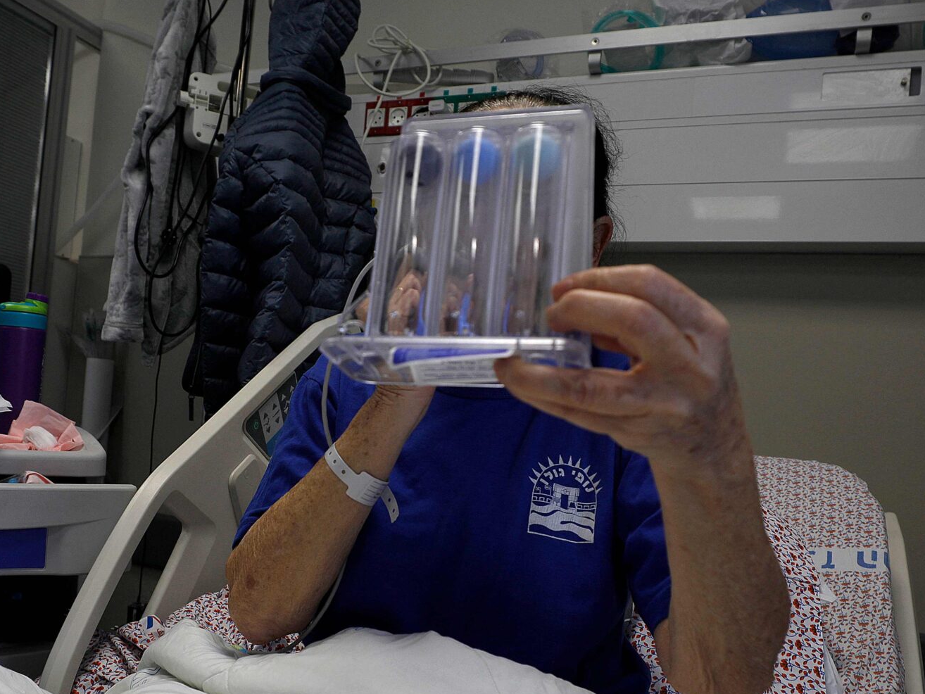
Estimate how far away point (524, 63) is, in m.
2.213
